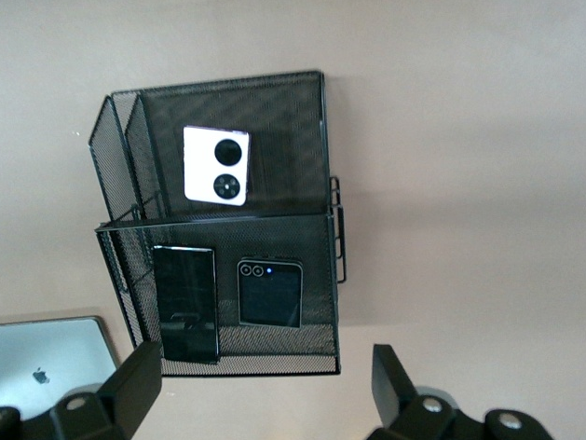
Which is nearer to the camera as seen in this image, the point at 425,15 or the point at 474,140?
the point at 425,15

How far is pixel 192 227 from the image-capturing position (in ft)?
1.299

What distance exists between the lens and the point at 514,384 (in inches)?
23.06

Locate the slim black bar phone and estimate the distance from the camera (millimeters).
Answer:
(185,303), 421 millimeters

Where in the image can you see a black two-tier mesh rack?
(301,364)

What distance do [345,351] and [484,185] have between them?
33.3 centimetres

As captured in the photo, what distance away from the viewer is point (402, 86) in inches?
17.59

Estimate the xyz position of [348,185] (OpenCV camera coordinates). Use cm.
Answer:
(7.7, -4.8, 49.6)

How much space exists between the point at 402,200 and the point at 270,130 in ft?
0.668

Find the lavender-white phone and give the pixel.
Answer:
(216,166)

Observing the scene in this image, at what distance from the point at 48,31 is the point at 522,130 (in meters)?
0.617

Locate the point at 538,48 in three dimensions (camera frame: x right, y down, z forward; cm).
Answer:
(28.8, -20.1, 42.0)

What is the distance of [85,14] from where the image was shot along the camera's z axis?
45.0 cm

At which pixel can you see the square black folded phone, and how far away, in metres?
[269, 293], 0.401 metres

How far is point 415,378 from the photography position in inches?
23.59

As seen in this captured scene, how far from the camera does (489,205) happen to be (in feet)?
1.600

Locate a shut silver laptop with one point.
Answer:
(46,374)

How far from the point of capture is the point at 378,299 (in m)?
0.553

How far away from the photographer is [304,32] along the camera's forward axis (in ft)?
1.429

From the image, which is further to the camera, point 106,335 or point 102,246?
point 106,335

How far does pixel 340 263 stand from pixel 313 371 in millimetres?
165
